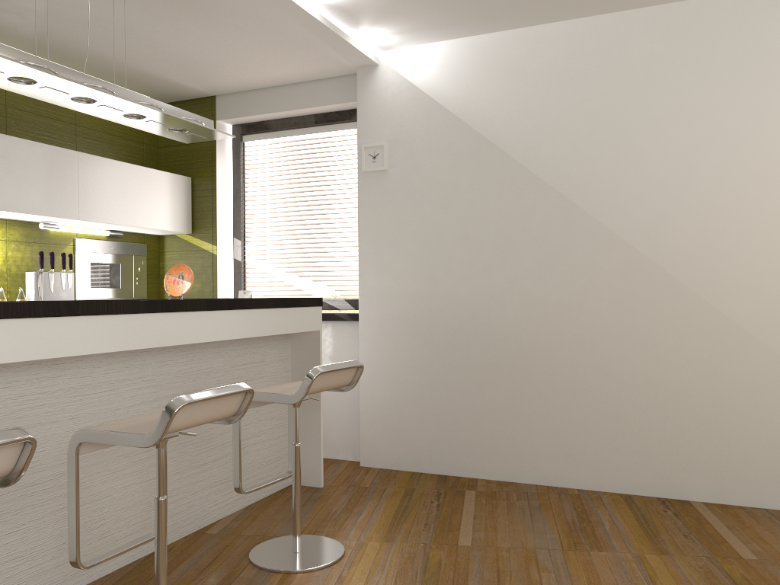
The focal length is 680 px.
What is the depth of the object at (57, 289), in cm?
430.0
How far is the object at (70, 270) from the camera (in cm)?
438.6
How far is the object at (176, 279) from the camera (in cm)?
363.1
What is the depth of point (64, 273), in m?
4.333
